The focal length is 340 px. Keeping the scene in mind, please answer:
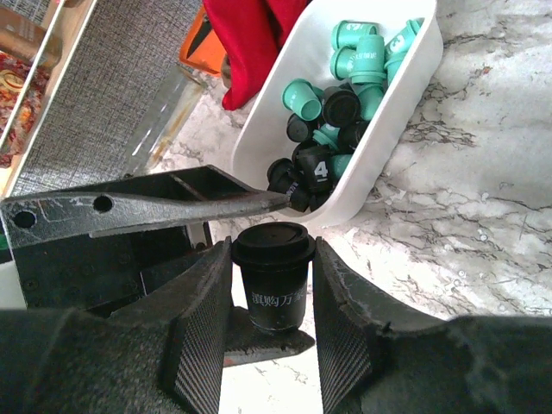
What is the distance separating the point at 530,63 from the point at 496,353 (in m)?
0.33

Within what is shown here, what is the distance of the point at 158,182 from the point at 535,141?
0.27m

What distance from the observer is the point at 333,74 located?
14.83 inches

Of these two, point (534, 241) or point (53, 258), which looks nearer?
point (53, 258)

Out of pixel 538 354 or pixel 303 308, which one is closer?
pixel 538 354

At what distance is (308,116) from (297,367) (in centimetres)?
25.3

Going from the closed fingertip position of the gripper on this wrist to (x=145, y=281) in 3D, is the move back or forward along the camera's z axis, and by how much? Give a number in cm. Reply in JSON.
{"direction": "forward", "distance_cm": 3.2}

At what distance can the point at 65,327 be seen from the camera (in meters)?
0.03

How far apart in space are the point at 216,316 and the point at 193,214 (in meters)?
0.05

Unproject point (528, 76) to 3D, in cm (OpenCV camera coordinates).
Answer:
(20.0, -10.6, 26.8)

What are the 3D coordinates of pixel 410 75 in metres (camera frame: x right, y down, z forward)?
(0.111, -0.112, 0.282)

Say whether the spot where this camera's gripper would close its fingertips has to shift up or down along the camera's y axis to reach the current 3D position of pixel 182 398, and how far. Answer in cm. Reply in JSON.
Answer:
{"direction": "down", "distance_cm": 2.1}

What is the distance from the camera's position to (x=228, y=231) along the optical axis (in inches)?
18.28

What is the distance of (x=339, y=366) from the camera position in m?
0.08

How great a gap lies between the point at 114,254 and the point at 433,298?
0.23 meters

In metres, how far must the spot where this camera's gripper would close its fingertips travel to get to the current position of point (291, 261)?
0.02

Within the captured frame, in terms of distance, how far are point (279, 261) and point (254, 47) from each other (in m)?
0.39

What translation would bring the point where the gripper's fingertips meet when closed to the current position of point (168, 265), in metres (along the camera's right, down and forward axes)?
(-0.055, 0.013, 0.039)

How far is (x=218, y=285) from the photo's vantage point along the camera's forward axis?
0.10 m

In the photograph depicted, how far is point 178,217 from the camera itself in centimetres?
14.1

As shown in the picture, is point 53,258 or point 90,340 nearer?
point 90,340

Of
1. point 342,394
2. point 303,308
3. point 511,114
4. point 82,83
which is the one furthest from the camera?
point 82,83

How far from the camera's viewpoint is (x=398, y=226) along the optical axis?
0.31 meters

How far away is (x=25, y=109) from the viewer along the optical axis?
0.49 m

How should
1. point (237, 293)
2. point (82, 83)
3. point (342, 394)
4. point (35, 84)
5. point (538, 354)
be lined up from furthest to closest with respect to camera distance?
point (82, 83)
point (35, 84)
point (237, 293)
point (342, 394)
point (538, 354)

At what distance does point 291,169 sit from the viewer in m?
0.37

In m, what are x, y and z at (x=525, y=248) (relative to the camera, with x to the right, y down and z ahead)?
(0.177, 0.028, 0.239)
